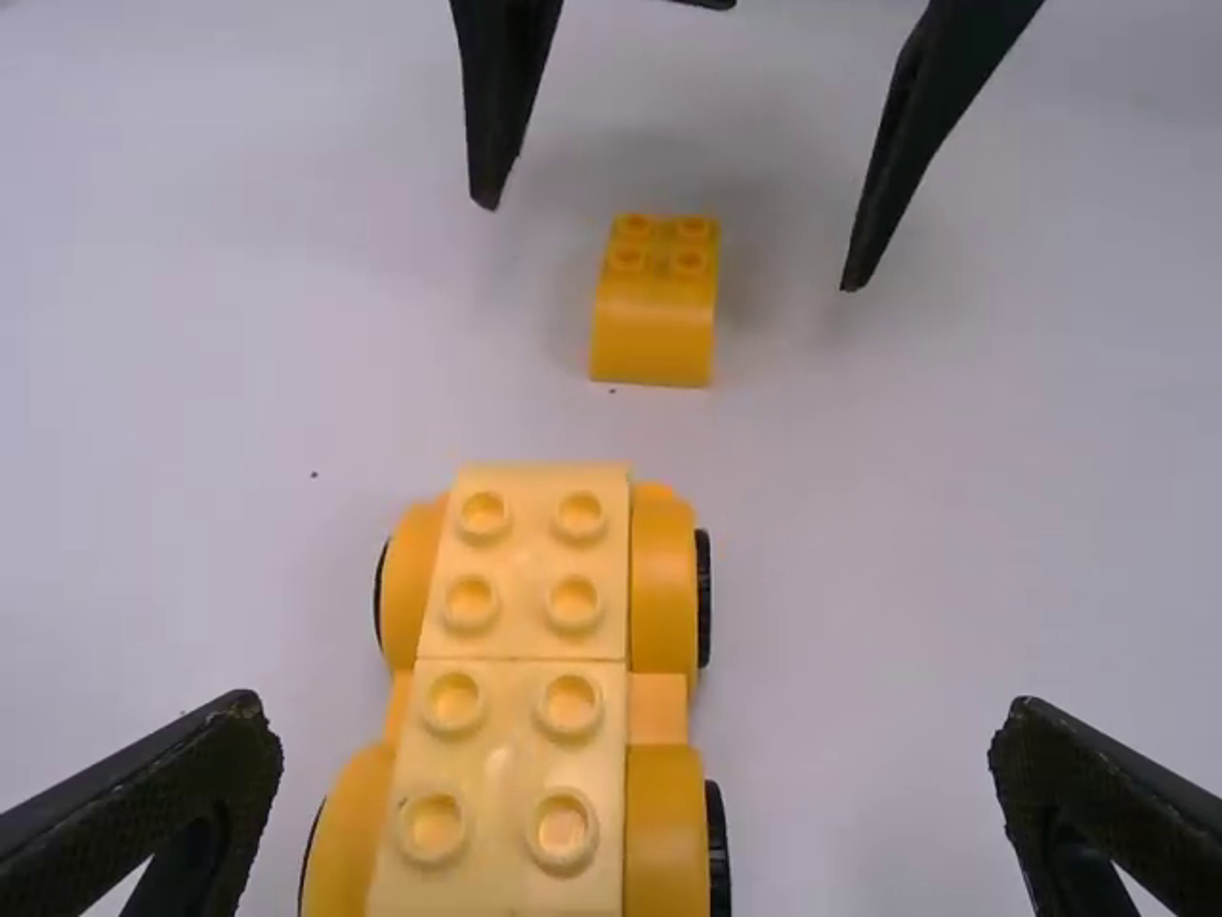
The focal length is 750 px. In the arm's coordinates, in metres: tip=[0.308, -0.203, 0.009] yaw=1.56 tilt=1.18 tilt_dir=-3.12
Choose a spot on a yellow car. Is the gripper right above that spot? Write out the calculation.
Yellow car: at (526, 698)
Going straight down, the gripper lands at: (637, 764)
Gap right in the image ≈ -0.016 m
Gap up in the image ≈ 0.010 m
Image right, in the arm's axes = (cos(yaw), sin(yaw)) = (cos(1.56), sin(1.56)) = (0.011, 1.000)
Image up, in the arm's axes = (-sin(yaw), cos(yaw)) = (-1.000, 0.011)
Move = gap right × image right + gap up × image up = -0.016 × (0.011, 1.000) + 0.010 × (-1.000, 0.011) = (-0.010, -0.016) m
Goal = tip + move = (0.308, -0.203) + (-0.010, -0.016) = (0.298, -0.219) m
Distance to move = √((-0.010)² + (-0.016)²) = 0.019 m
Lined up (within 0.02 m)? 0.019 < 0.02, so yes
